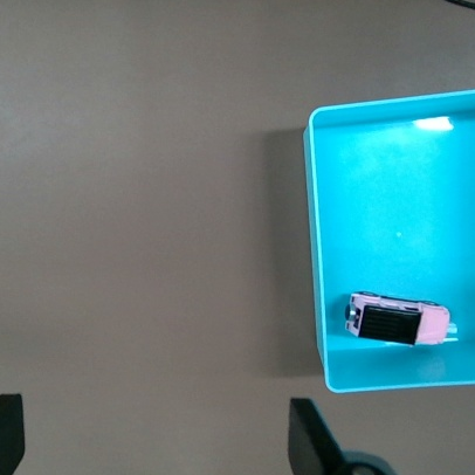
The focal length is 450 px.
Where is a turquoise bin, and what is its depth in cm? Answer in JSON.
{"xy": [427, 187], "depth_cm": 57.0}
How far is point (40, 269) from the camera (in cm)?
63.3
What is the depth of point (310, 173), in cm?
52.1
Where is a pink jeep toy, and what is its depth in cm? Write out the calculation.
Position in the image: (380, 317)
Endpoints: (345, 312), (448, 327)
Size in the image = sqrt((448 - 345)^2 + (327 - 312)^2) = 104 px
Actual size ≈ 12.4 cm
Distance = focal length * actual size / size in the image = 450 * 12.4 / 104 = 53.7 cm
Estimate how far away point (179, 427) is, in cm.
64.8
